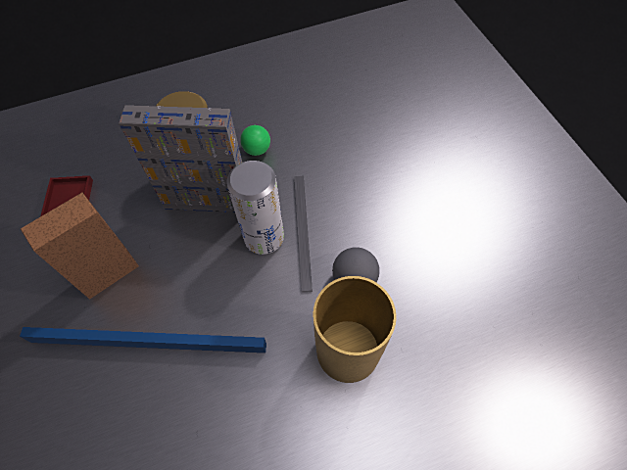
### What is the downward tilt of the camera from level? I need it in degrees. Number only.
61

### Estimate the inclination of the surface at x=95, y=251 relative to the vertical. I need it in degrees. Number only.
0

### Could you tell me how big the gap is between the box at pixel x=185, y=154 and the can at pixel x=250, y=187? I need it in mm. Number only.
18

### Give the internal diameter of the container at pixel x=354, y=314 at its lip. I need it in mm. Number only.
72

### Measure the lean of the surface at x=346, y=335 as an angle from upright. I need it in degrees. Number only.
90

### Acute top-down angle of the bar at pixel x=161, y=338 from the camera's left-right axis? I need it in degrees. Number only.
3

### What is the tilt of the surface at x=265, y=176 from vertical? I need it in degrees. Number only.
89

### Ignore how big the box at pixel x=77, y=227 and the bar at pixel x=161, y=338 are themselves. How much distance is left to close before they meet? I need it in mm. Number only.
46

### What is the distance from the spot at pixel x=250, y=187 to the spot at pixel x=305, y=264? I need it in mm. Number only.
144

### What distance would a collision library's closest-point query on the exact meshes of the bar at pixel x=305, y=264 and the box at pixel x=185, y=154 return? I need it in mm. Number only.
62

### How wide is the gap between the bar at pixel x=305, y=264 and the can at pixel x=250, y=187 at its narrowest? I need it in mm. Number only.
18

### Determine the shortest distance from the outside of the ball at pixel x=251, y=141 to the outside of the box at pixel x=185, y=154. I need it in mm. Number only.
62

